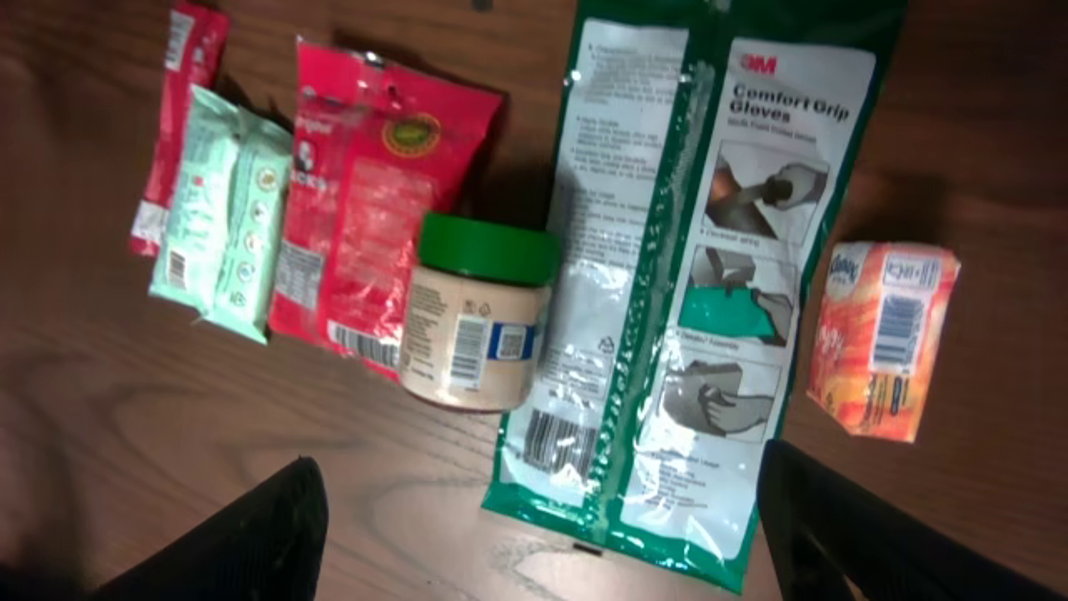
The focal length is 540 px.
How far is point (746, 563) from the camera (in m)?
0.271
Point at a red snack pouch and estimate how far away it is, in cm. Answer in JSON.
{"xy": [197, 24], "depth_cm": 31.5}
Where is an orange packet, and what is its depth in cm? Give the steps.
Pixel: (891, 281)
Opposite edges: (855, 435), (899, 244)
Apparent size = √((899 - 855)² + (435 - 244)²) = 196 px
Real size ≈ 7.4 cm
Depth = focal length · real size / apparent size = 540 · 7.4 / 196 = 20.4 cm
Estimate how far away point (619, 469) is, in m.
0.273
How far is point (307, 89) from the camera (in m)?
0.290
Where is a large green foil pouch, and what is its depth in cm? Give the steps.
Pixel: (721, 92)
Opposite edges: (549, 220), (806, 292)
Apparent size = √((806 - 549)² + (292 - 220)²) = 267 px
Real size ≈ 12.6 cm
Depth = focal length · real size / apparent size = 540 · 12.6 / 267 = 25.5 cm
